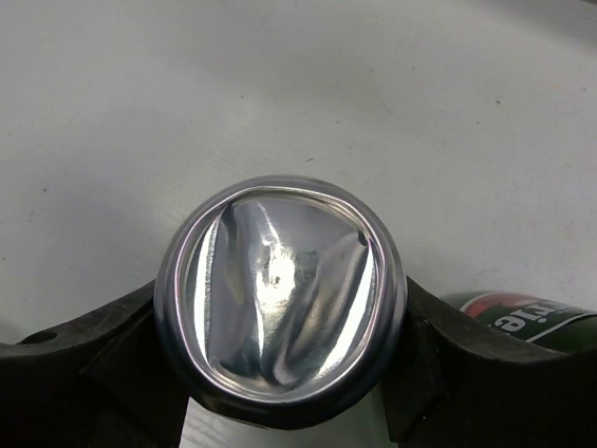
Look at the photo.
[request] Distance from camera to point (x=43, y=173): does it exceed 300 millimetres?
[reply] no
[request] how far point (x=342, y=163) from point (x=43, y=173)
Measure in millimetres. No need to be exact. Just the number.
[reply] 183
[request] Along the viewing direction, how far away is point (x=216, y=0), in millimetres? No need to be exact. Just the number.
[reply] 299
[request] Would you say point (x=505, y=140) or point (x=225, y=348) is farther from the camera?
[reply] point (x=505, y=140)
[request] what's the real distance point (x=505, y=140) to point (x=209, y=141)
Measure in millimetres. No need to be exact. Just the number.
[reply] 191
